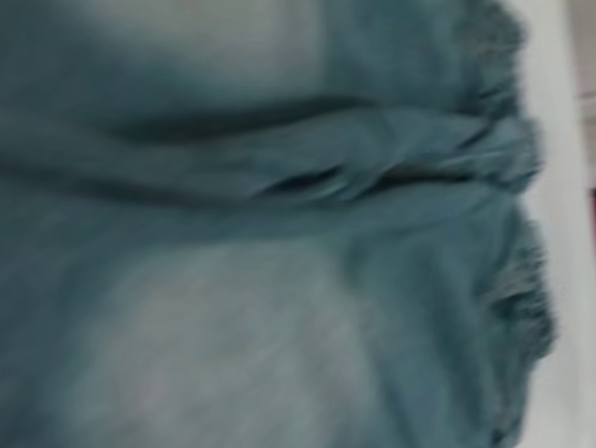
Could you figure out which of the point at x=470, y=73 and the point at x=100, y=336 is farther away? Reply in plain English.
It would be the point at x=470, y=73.

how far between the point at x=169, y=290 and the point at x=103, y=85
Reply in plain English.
roughly 6.0 centimeters

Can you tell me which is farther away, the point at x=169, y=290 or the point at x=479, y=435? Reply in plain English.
The point at x=479, y=435 is further.

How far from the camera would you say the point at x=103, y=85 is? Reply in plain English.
I'd estimate 25.6 centimeters.

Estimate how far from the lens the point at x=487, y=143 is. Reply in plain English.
Somewhere near 47.5 centimeters.

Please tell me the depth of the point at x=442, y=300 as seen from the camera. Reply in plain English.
Depth: 44.1 centimeters.

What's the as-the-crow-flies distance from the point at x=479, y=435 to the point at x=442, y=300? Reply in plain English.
~7.4 centimeters

